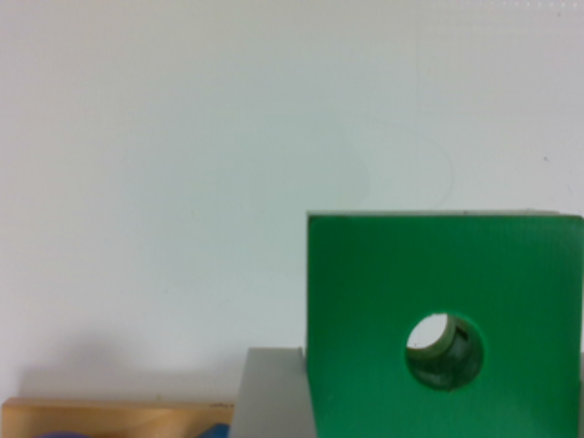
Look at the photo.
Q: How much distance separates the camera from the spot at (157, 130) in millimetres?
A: Approximately 360 mm
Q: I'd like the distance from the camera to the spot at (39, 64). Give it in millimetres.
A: Approximately 357 mm
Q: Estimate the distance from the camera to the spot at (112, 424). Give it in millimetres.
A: Approximately 343 mm
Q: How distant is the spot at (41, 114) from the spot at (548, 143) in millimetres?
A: Approximately 326 mm
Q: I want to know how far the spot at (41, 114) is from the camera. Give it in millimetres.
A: Approximately 358 mm
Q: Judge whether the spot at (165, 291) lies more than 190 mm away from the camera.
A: Yes
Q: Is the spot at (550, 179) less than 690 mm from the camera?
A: Yes
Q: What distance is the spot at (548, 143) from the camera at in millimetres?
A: Approximately 367 mm
